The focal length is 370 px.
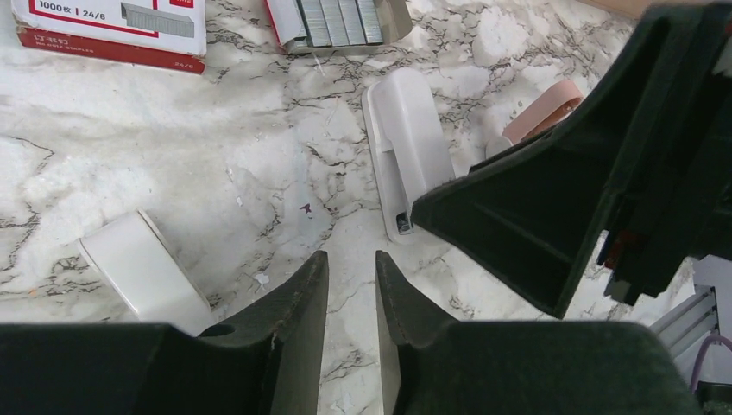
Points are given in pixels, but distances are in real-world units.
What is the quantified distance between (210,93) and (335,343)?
156 millimetres

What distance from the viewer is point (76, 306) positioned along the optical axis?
6.24 inches

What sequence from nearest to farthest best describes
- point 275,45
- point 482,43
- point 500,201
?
point 500,201
point 275,45
point 482,43

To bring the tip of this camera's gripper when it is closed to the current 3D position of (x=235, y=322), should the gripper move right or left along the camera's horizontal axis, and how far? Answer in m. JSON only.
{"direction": "left", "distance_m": 0.021}

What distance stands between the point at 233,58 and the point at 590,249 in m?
0.188

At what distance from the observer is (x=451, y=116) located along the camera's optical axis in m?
0.284

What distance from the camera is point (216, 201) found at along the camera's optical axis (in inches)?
7.51

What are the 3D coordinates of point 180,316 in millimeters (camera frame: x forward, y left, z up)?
(146, 74, -41)

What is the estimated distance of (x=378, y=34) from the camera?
24.0 cm

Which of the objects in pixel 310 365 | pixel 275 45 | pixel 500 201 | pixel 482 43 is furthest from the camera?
pixel 482 43

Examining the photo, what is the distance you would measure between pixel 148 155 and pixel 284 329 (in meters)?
0.141

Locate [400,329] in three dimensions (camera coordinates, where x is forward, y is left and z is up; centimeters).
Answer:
(7.3, -0.6, -2.3)

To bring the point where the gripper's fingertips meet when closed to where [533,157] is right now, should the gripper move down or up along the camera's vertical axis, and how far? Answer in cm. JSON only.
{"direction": "up", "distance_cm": 3.9}

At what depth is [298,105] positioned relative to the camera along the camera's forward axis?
0.709ft

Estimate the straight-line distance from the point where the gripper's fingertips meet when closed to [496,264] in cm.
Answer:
6.2

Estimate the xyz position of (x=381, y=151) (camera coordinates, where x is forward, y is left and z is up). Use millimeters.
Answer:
(235, -7, 38)

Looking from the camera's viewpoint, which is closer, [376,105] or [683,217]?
[683,217]

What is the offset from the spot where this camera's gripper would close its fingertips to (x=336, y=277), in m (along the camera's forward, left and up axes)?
(0.078, 0.013, -0.021)

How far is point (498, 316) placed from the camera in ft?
1.005

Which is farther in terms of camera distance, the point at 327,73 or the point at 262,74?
the point at 327,73

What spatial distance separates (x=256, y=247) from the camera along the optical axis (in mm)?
201

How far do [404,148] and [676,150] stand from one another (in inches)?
4.90

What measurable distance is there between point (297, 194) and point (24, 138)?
0.393ft

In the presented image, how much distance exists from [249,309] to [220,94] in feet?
0.466

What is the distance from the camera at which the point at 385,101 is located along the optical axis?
216mm

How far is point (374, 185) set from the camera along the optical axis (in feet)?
0.799

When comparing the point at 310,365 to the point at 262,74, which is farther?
the point at 262,74
